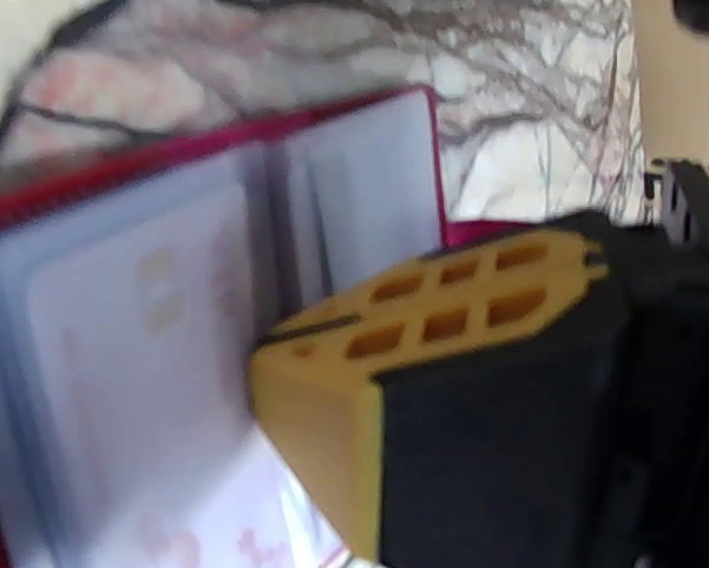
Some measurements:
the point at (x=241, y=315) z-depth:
5.3 inches.
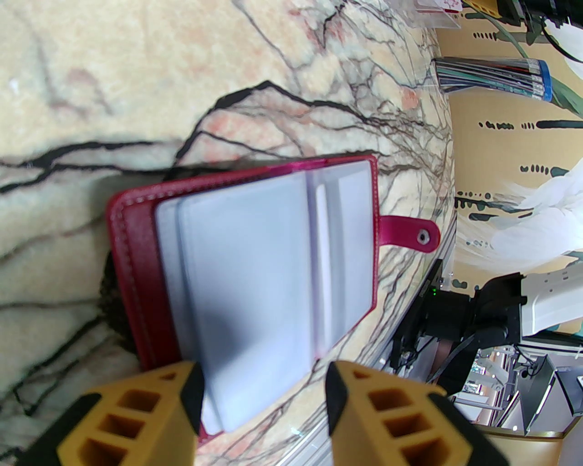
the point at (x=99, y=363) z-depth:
2.8 inches.
